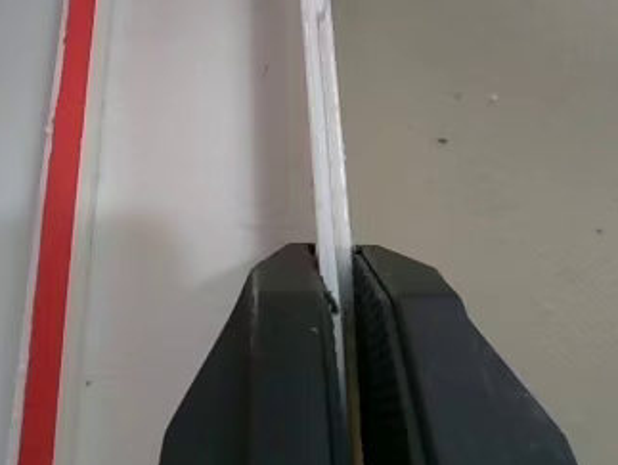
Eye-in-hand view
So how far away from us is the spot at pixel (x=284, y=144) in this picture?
Close to 11.9 centimetres.
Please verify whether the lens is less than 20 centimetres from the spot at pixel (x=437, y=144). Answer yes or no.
Yes.
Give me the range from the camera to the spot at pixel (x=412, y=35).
Estimated at 12.0 centimetres.
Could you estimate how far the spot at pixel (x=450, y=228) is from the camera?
Depth: 10.8 centimetres.
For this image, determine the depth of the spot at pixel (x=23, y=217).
Roughly 11.4 centimetres from the viewpoint.
